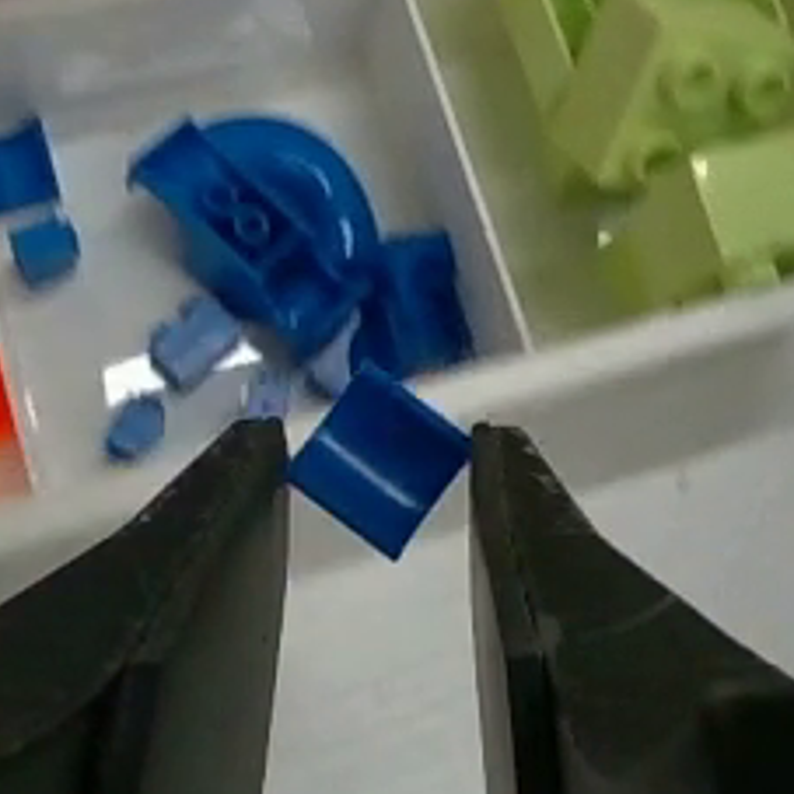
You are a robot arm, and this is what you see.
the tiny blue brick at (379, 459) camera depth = 15.1 centimeters
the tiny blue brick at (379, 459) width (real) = 1.5 centimeters
